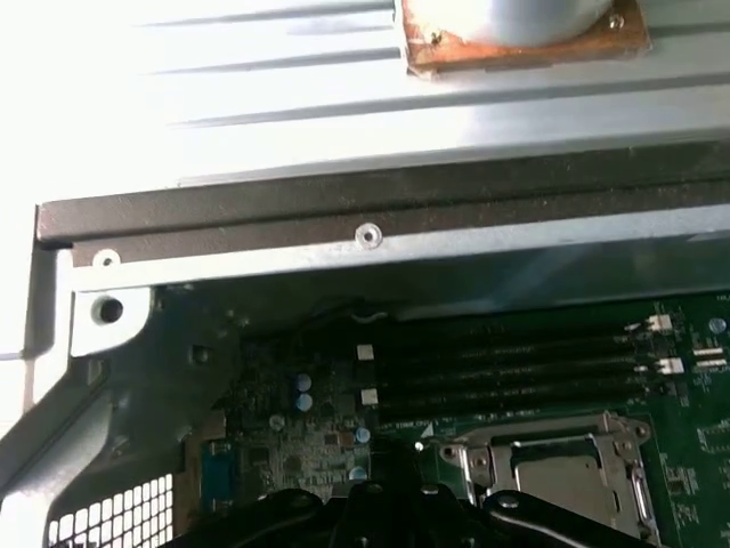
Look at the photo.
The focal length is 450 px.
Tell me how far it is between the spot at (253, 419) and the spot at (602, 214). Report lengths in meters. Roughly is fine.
0.19 m.

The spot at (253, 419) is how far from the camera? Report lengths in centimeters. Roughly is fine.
22 cm.

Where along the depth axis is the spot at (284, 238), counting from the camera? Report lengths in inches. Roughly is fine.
3 in.

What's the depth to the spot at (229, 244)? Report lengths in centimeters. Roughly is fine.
9 cm.

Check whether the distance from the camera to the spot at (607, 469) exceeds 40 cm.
No.

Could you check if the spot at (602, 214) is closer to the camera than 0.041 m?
No.

